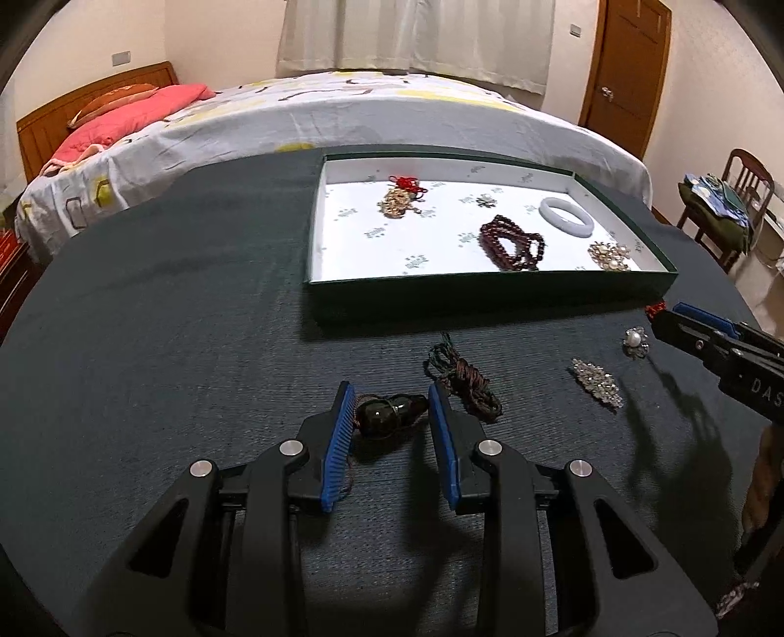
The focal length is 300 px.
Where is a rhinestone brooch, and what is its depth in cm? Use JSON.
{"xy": [597, 382], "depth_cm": 14.8}
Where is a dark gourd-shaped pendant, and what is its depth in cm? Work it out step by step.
Pixel: (390, 414)
Opposite edges: (390, 395), (393, 433)
Apparent size = sqrt((393 - 390)^2 + (433 - 395)^2) = 38 px
Physical size: about 1.6 cm
Distance from the camera = focal length * physical size / apparent size = 300 * 1.6 / 38 = 12.6 cm
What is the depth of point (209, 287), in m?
0.19
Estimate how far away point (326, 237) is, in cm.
23.4
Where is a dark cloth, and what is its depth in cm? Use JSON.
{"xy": [172, 343], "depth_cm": 15.7}
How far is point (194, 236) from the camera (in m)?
0.23
